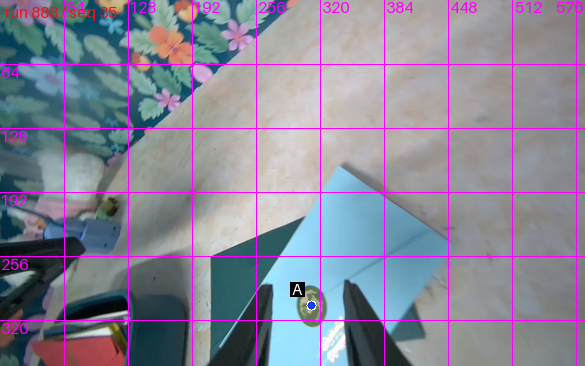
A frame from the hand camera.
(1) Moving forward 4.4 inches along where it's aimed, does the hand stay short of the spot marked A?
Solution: no
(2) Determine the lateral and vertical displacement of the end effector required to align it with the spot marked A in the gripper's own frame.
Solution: right by 0 inches, then down by 3 inches
